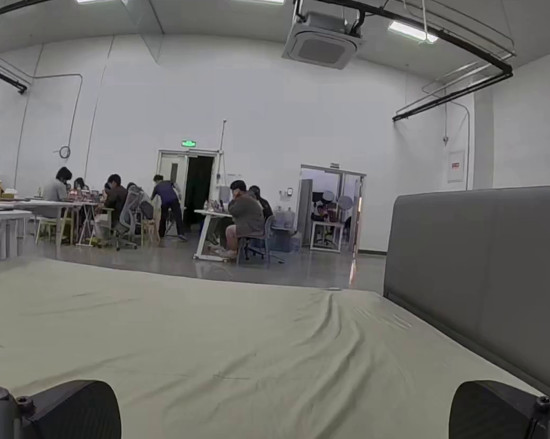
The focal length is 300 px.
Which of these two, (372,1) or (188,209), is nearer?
(372,1)

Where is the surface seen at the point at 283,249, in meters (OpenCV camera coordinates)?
(0.179, 0.629, 6.375)

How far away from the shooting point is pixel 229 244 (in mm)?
4484

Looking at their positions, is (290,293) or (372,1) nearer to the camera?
(290,293)

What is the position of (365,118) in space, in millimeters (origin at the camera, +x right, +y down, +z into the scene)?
(2367, -2697, 7512)

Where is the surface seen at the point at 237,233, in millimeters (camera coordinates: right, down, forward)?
(-552, 199, 4391)

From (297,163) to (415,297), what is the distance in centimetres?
646.4

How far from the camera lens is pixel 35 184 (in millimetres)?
6464

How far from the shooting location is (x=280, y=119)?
727.7cm

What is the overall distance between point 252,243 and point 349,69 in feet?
18.261

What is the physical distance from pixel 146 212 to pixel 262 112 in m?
3.823

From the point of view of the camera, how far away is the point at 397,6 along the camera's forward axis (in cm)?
448.0

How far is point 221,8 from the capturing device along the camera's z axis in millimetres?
5743

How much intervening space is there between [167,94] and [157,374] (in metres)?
7.644

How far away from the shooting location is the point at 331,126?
742.8 centimetres

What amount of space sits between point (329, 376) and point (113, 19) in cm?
860.0

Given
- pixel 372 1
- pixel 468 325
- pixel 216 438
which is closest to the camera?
pixel 216 438

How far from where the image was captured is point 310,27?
351.0cm

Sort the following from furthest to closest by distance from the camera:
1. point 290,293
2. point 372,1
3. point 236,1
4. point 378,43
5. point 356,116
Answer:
point 356,116
point 378,43
point 236,1
point 372,1
point 290,293

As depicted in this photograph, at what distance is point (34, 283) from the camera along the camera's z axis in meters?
0.922

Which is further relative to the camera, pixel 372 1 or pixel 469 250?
pixel 372 1

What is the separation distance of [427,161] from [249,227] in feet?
19.702

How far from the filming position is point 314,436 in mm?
405
